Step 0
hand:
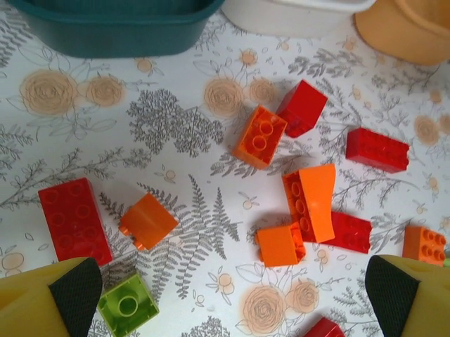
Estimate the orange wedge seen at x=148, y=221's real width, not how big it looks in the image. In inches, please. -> The real-world width of the orange wedge seen at x=148, y=221 is close to 1.3 inches.
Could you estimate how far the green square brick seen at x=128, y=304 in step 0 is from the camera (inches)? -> Looking through the camera, the green square brick seen at x=128, y=304 in step 0 is about 7.4 inches away.
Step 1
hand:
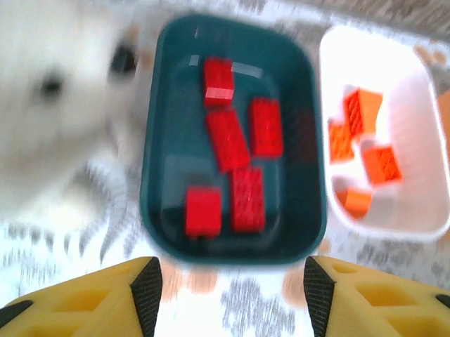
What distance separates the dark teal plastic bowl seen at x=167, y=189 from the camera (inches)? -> Measured from the camera, the dark teal plastic bowl seen at x=167, y=189 is 10.9 inches away.
